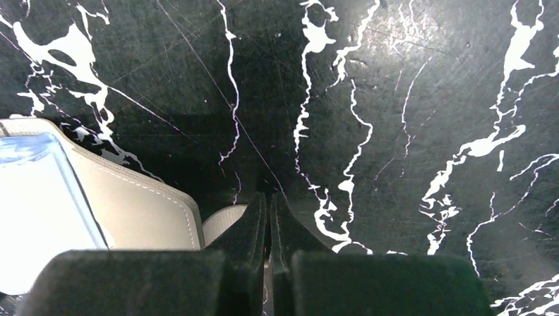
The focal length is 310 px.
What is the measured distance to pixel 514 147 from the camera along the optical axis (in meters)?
0.12

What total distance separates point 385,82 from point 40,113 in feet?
0.47

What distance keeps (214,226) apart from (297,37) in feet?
0.34

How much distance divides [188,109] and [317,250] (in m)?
0.08

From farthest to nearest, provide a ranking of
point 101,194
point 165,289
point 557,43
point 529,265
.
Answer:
1. point 529,265
2. point 101,194
3. point 557,43
4. point 165,289

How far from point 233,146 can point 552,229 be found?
160mm

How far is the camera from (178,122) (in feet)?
0.42

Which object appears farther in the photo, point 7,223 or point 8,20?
point 7,223

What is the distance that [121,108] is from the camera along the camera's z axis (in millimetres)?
124

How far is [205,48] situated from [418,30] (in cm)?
7.1

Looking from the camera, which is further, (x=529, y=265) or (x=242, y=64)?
(x=529, y=265)

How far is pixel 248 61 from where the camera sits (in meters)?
0.11

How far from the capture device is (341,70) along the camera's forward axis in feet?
0.36

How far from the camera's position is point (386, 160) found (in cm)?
13.2

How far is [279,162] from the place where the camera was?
137 millimetres

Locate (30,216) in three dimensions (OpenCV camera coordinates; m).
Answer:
(-0.115, 0.027, 0.138)

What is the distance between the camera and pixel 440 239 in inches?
6.39

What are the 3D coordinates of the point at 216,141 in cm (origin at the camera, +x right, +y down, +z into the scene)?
(-2.7, -0.7, 13.1)

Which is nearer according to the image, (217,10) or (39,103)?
(217,10)

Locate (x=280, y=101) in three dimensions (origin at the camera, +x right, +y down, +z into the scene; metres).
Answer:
(0.000, -0.022, 0.117)

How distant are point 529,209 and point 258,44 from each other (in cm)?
14.5

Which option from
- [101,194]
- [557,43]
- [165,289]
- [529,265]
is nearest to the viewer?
[165,289]

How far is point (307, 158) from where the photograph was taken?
13.4 cm
